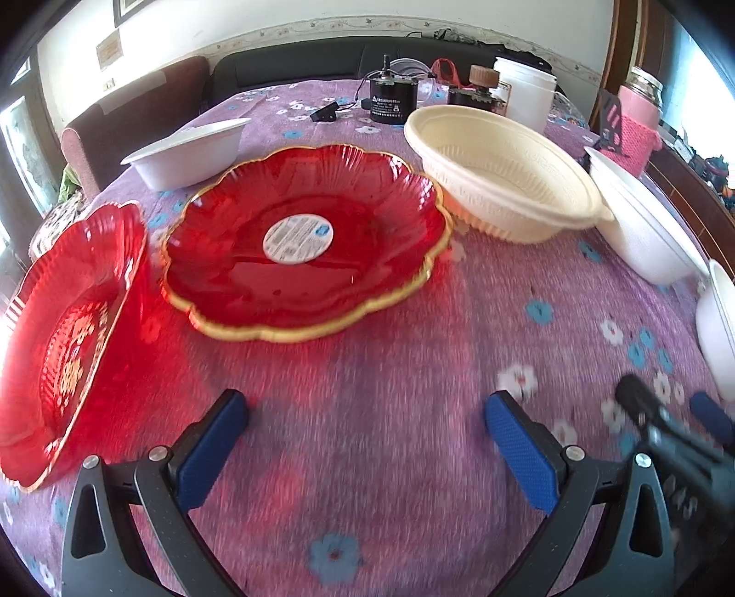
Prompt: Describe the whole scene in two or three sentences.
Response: A table covered with a purple flowered cloth holds red dishes with gold-coloured rims, a cream bowl and several white bowls. Small dark devices, a white container and a pink flask sit toward the back, with a sofa and a pale wall behind them. Dark gripper jaws with blue pads reach in from the bottom of the view.

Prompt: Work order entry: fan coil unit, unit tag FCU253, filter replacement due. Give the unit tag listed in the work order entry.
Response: FCU253

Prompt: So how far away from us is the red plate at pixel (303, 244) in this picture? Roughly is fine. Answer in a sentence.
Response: Seen from the camera, the red plate at pixel (303, 244) lies at a depth of 16 centimetres.

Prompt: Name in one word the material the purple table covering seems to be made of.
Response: Fabric

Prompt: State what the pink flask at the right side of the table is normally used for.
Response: Holding drinks

